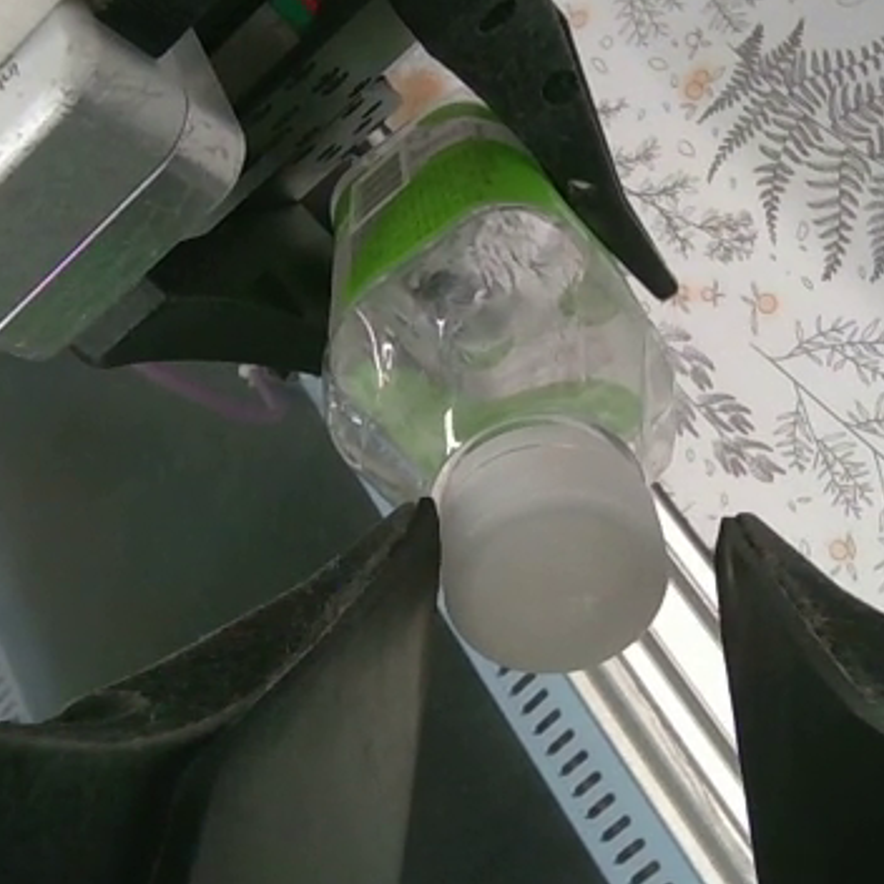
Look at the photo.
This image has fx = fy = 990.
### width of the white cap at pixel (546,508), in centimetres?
3.0 centimetres.

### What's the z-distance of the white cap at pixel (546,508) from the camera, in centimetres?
13.2 centimetres.

